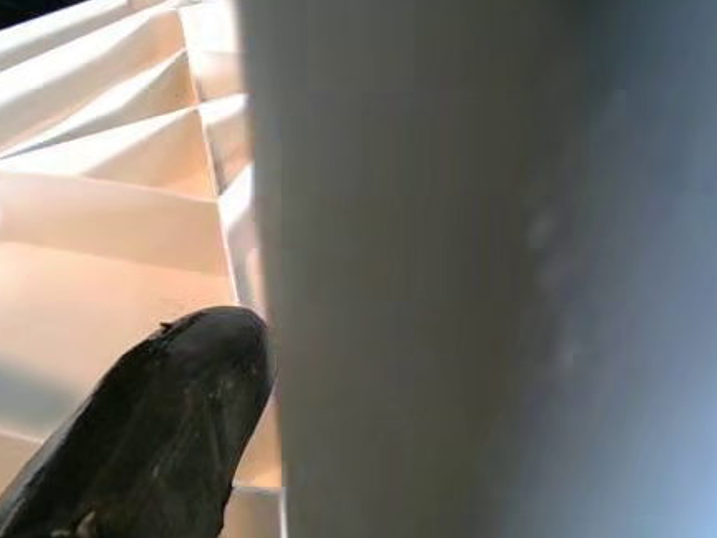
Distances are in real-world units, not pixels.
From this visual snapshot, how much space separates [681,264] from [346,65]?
2.5 cm

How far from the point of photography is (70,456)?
0.218ft

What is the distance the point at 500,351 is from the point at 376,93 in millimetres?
20

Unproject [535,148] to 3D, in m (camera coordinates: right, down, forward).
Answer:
(0.011, -0.007, 0.040)

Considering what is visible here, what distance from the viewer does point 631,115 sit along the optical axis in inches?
1.50

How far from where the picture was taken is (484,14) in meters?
0.04

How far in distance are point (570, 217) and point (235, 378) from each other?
0.162 feet

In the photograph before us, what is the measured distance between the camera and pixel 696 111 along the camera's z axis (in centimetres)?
3.8

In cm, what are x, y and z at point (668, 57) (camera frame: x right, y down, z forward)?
(1.8, -1.2, 3.7)

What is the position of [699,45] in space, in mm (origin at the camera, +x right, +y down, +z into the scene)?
(19, -13, 36)

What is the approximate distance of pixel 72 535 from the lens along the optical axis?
0.189ft

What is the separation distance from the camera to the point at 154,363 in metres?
0.08

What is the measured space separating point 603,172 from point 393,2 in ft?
0.05

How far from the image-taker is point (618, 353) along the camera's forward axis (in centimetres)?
4.5

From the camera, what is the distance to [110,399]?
0.239ft

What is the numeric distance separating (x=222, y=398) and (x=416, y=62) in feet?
0.16

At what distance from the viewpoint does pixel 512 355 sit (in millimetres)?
47

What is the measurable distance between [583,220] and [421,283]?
1.3cm
